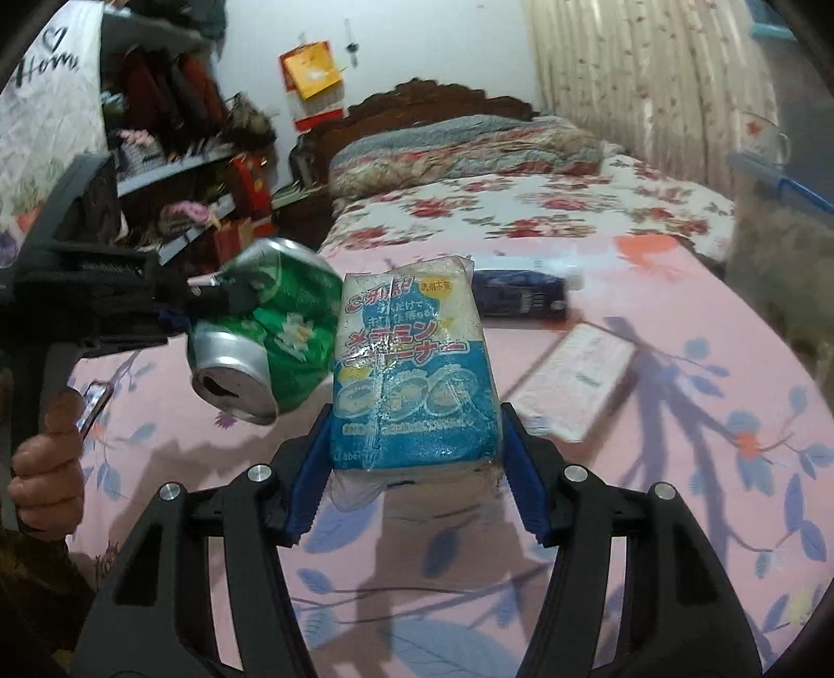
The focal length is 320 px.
From the image, the width of the blue sponge packet at 412,365 is estimated at 5.4 centimetres.
The depth at the blue sponge packet at 412,365 is 10.6 centimetres.
